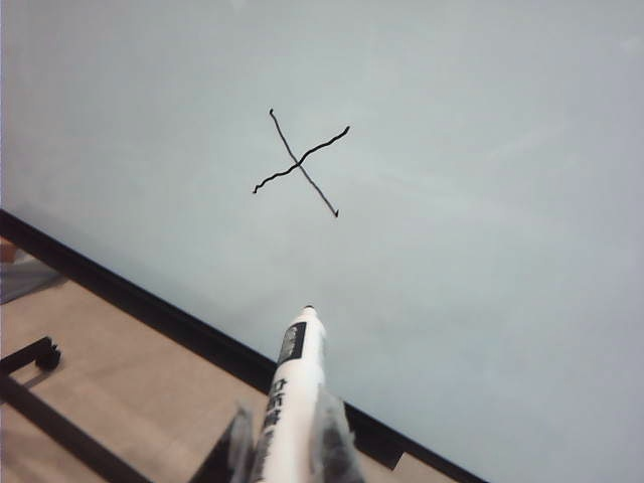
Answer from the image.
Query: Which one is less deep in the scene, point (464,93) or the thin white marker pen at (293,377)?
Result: the thin white marker pen at (293,377)
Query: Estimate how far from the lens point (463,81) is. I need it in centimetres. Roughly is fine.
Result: 28 cm
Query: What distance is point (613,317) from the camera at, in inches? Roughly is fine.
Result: 11 in
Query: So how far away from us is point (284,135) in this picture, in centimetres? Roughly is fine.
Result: 36 cm
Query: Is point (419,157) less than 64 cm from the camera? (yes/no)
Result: yes
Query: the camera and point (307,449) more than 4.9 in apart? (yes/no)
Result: no
